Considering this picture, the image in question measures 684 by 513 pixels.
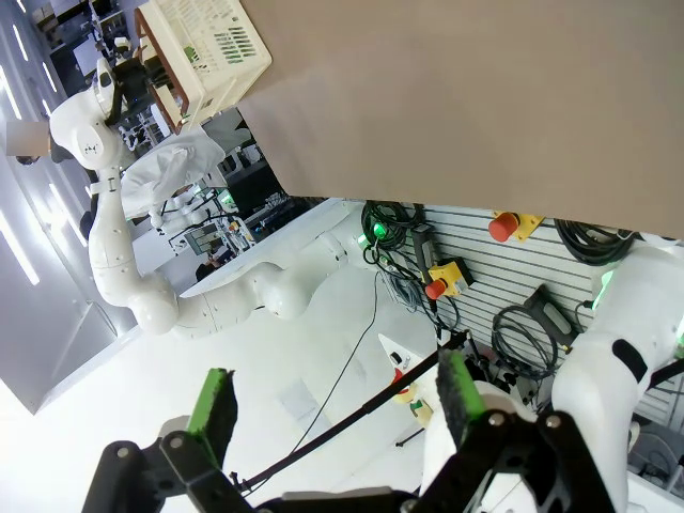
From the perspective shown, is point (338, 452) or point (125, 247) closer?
point (125, 247)

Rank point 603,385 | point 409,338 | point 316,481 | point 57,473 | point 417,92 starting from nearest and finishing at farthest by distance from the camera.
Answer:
point 603,385 → point 417,92 → point 409,338 → point 57,473 → point 316,481

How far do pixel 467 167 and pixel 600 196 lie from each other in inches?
7.48

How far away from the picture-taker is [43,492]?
61.02 inches

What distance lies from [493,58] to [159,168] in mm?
1762

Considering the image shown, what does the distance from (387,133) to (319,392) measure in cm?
194.5

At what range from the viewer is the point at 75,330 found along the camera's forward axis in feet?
8.544

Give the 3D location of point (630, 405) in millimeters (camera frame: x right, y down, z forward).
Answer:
(317, 154, 310)

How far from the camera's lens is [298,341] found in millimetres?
2130

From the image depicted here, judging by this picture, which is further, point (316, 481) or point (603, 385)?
point (316, 481)

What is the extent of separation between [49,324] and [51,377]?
0.551 m

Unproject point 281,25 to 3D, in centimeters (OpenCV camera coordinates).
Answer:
(-10.5, -44.1, 61.0)

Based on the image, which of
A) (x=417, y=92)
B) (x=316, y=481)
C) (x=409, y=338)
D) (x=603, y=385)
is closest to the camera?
(x=603, y=385)

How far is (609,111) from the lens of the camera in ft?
0.859

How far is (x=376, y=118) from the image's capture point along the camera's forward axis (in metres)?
0.573

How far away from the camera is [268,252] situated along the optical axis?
202.5 cm

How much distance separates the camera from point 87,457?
5.473ft

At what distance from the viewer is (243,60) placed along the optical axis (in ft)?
2.288

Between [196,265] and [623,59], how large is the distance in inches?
215.12

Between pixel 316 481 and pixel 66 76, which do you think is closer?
pixel 316 481

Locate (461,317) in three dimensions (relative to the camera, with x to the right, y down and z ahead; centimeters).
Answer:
(33.8, 14.9, 101.5)

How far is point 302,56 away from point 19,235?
128.53 inches

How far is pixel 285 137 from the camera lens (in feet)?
2.995
